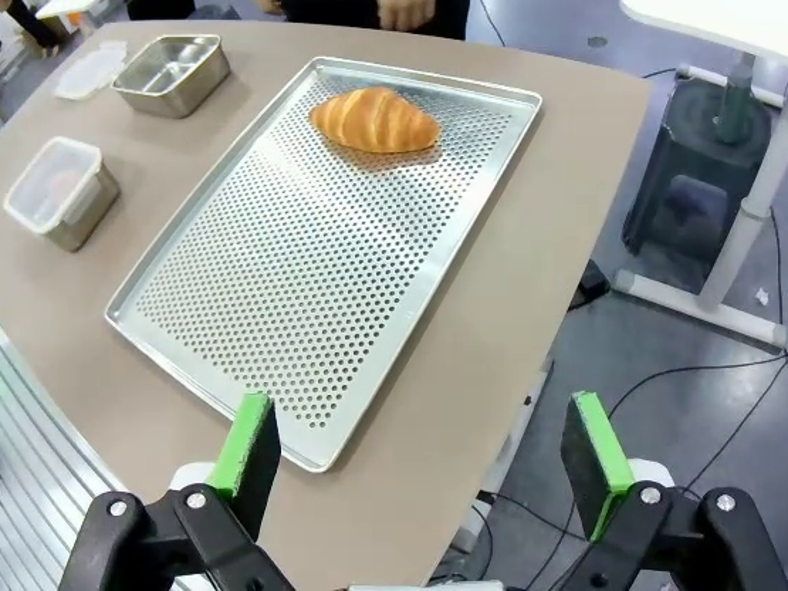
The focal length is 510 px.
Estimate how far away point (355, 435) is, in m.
0.359
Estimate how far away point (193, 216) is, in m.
0.520
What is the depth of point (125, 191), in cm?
58.0
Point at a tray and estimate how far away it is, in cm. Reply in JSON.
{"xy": [305, 291], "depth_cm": 43.6}
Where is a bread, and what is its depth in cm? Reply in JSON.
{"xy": [375, 120], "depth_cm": 47.7}
